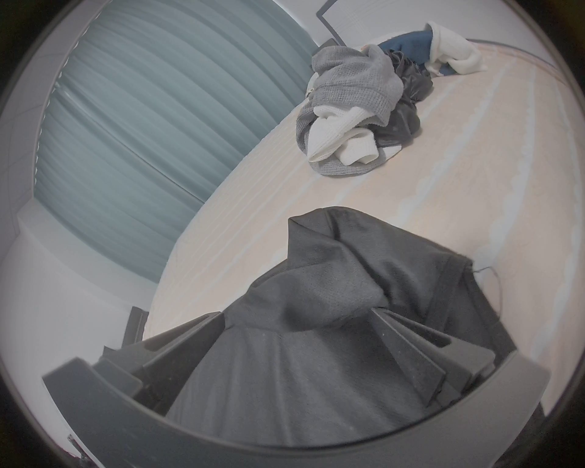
<question>From the viewpoint of this shot, is the spot at 373,249 under 7 cm away?</question>
<answer>No</answer>
<question>does the spot at 256,344 exceed 30 cm in distance from the camera</question>
<answer>No</answer>
<question>Could you estimate how far the spot at 326,284 is from the camera? Round it.</question>
<answer>12 cm</answer>
